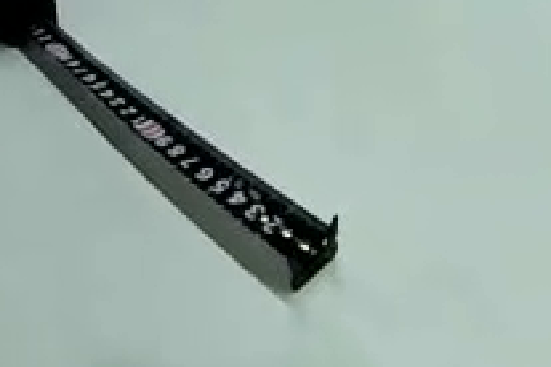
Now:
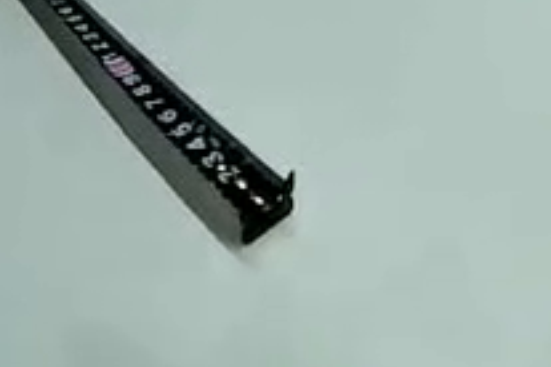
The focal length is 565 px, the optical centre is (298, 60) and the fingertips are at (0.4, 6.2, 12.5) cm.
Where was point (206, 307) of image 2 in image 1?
[255, 350]
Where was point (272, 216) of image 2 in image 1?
[319, 261]
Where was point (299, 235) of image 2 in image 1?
[343, 276]
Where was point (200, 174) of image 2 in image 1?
[245, 227]
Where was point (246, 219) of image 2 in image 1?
[294, 266]
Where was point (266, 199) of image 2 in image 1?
[311, 245]
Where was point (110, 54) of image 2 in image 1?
[139, 118]
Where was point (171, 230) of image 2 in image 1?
[218, 282]
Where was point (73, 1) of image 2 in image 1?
[95, 68]
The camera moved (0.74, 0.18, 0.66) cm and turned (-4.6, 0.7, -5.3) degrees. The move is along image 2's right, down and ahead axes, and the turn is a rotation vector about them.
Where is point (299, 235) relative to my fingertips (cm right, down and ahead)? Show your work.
In image 1: (343, 276)
Lens distortion: too large to triangulate
Depth ~ 20.3 cm
Right of the camera ~ 0.0 cm
Down from the camera ~ 6.5 cm
From the fingertips = (right, down, depth) - fingertips = (0.0, 6.5, 20.3) - (0.4, 6.2, 12.5) = (-0.4, 0.3, 7.8) cm
Between the fingers? no
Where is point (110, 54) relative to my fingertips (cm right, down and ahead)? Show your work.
In image 1: (139, 118)
Lens distortion: too large to triangulate
Depth ~ 25.6 cm
Right of the camera ~ -8.9 cm
Down from the camera ~ -0.3 cm
From the fingertips = (right, down, depth) - fingertips = (-8.9, -0.3, 25.6) - (0.4, 6.2, 12.5) = (-9.3, -6.5, 13.1) cm
Between the fingers? no
